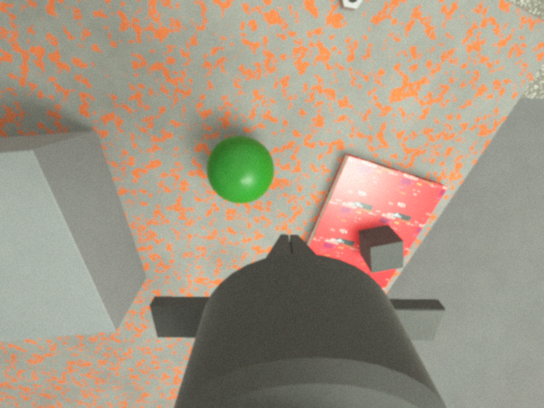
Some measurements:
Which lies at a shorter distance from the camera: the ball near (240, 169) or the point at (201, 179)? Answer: That would be the ball near (240, 169).
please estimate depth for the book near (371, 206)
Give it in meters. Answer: Depth: 0.306 m.
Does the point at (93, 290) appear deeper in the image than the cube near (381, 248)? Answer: no
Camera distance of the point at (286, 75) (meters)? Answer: I'd estimate 0.256 m.
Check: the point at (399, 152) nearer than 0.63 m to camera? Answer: yes
